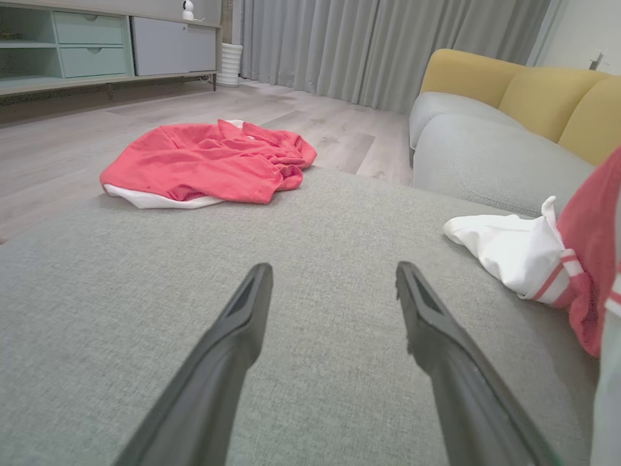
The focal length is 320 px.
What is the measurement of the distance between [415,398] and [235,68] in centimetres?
346.8

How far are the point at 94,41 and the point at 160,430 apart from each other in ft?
7.267

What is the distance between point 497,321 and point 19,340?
306 mm

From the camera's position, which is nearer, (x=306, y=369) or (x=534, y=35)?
(x=306, y=369)

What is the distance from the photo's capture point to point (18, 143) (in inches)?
51.70

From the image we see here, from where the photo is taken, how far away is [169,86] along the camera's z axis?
8.871ft

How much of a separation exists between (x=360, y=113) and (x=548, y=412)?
3.163 meters

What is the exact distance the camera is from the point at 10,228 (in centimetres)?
85.5

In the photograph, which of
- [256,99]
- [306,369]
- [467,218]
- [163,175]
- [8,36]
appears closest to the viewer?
[306,369]

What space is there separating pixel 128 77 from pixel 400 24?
8.559ft

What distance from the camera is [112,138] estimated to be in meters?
1.517

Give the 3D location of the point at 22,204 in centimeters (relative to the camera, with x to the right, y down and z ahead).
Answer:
(-84.2, -8.2, 95.5)

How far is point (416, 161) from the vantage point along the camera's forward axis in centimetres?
136.1

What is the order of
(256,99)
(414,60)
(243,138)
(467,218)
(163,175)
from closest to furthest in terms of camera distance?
(467,218)
(163,175)
(243,138)
(256,99)
(414,60)

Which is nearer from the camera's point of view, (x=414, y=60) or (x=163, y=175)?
(x=163, y=175)

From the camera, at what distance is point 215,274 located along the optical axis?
23.5 cm

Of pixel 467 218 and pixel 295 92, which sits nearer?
pixel 467 218

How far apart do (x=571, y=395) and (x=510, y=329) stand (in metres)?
0.052

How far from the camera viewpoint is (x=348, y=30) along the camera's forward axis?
332.6 centimetres

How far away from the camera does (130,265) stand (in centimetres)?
23.8

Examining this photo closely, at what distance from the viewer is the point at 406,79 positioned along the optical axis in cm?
336.4

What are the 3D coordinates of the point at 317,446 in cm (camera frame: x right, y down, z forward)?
(0.4, 10.5, 14.9)

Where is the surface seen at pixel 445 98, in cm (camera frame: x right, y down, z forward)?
(90.8, -90.9, 209.3)
